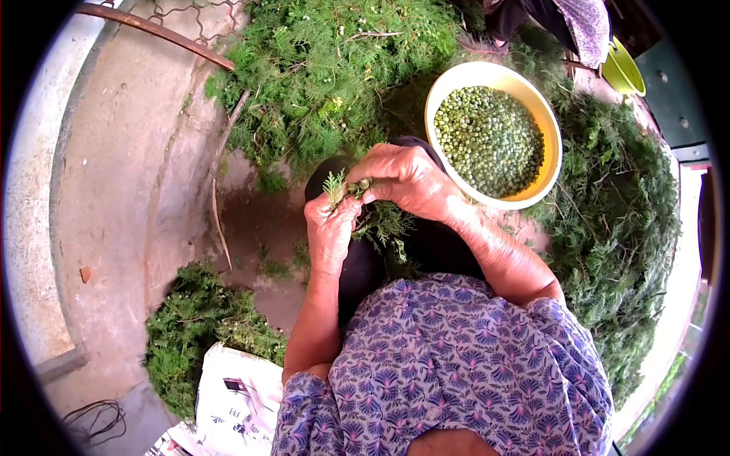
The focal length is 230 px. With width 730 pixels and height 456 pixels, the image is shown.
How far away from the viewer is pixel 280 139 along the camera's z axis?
29.56 inches

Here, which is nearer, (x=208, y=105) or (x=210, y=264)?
(x=208, y=105)

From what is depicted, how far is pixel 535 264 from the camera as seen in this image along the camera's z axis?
0.23 meters

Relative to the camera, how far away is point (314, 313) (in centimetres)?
29.4

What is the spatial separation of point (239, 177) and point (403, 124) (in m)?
0.66

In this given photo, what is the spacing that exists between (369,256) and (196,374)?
1.01m

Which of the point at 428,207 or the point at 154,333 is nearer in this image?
the point at 428,207

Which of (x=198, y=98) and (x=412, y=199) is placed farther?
(x=198, y=98)

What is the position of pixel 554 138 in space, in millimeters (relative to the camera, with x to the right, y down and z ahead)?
(610, -277, 502)

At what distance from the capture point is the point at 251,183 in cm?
84.1

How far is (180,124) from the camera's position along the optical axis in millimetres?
603

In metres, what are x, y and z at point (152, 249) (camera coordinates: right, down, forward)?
(-0.846, 0.093, 0.669)

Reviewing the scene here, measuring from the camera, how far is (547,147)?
542mm

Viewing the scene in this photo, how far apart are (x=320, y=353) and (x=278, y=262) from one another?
0.60 meters

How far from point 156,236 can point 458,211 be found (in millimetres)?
1025

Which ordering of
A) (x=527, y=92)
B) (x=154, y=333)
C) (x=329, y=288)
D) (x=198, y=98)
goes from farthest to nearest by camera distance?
(x=154, y=333) > (x=198, y=98) > (x=527, y=92) > (x=329, y=288)

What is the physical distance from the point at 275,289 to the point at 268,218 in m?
0.28

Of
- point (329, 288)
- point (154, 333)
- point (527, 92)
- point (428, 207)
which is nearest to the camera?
point (428, 207)

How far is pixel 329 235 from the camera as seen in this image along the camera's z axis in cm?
27.3

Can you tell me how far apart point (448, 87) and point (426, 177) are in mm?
613

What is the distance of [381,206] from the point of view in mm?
292

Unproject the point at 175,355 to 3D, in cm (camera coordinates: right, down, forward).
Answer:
(-83.1, 57.9, 67.6)

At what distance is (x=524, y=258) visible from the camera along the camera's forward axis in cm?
23.8
